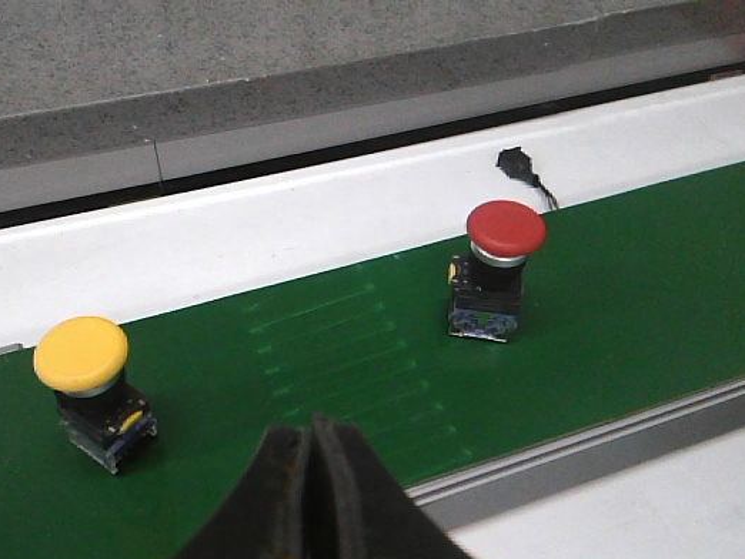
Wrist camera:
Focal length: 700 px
1. Sliding the yellow button near x=82, y=352 away from the red button near x=507, y=228? Push it right or left, as the camera sees it?
left
2. If a laser pointer's dot moved from the red button near x=507, y=228 to the yellow button near x=82, y=352 on a screen displaying this picture, would it travel left or right?
left
